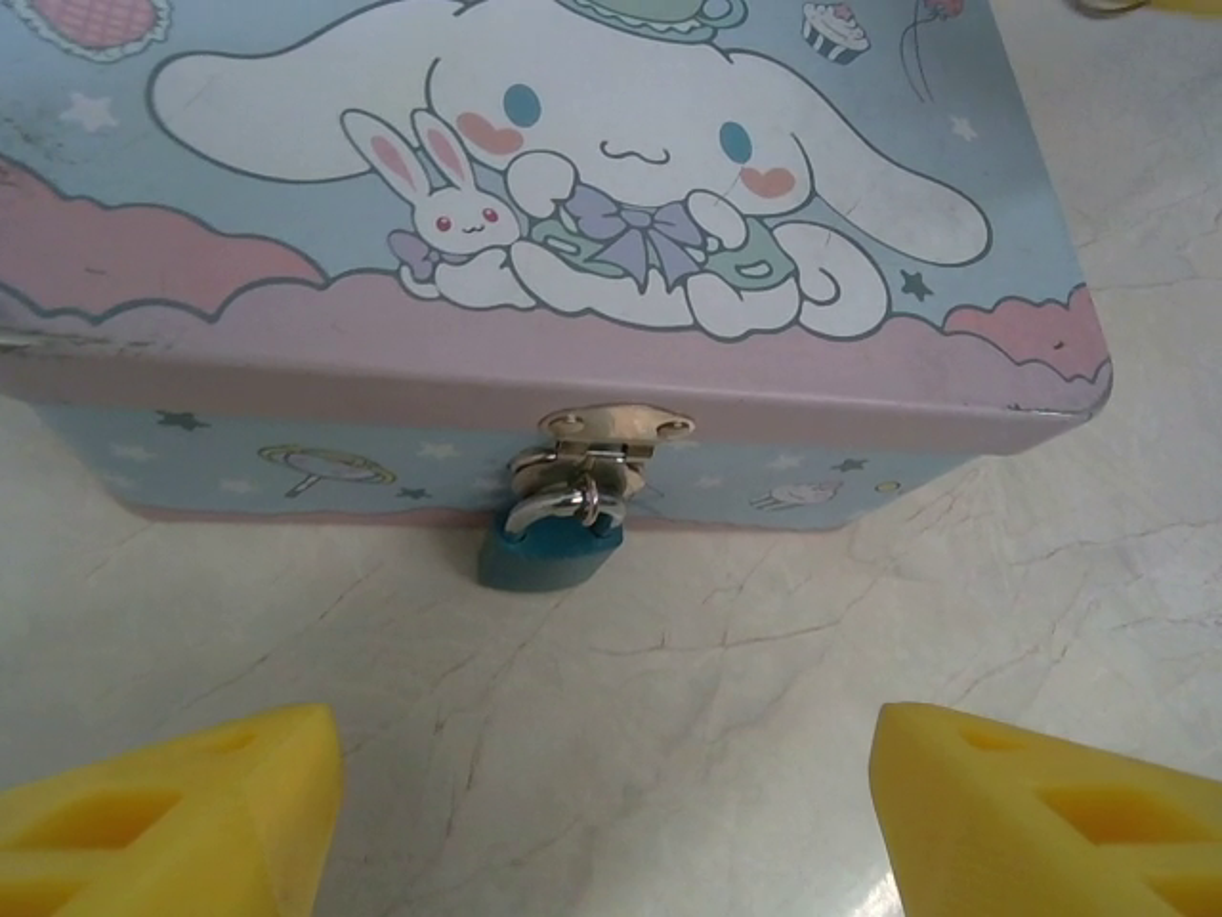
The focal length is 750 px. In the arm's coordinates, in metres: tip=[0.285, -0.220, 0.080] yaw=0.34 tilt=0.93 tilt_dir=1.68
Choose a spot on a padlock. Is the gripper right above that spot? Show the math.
Padlock: pixel (548, 551)
Where the gripper would land: (515, 769)
Error right in the picture ≈ 0.000 m
Error up in the picture ≈ 0.035 m
Picture right, in the arm's axes = (cos(yaw), sin(yaw)) = (cos(0.34), sin(0.34)) = (0.943, 0.333)
Picture up, in the arm's axes = (-sin(yaw), cos(yaw)) = (-0.333, 0.943)
Move = error right · picture right + error up · picture up = 0.000 · (0.943, 0.333) + 0.035 · (-0.333, 0.943) = (-0.012, 0.033) m
Goal = tip + move = (0.285, -0.220) + (-0.012, 0.033) = (0.273, -0.187) m
Length of the move = √((-0.012)² + 0.033²) = 0.035 m
Lined up (within 0.02 m)? 0.035 ≥ 0.02, so no
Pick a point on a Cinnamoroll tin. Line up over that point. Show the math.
Cinnamoroll tin: pixel (917, 383)
Where the gripper would land: (515, 769)
Error right in the picture ≈ 0.046 m
Error up in the picture ≈ 0.051 m
Picture right, in the arm's axes = (cos(yaw), sin(yaw)) = (cos(0.34), sin(0.34)) = (0.943, 0.333)
Picture up, in the arm's axes = (-sin(yaw), cos(yaw)) = (-0.333, 0.943)
Move = error right · picture right + error up · picture up = 0.046 · (0.943, 0.333) + 0.051 · (-0.333, 0.943) = (0.026, 0.063) m
Goal = tip + move = (0.285, -0.220) + (0.026, 0.063) = (0.311, -0.157) m
Length of the move = √(0.026² + 0.063²) = 0.068 m
Lined up to begin with (within 0.02 m)? 0.068 ≥ 0.02, so no
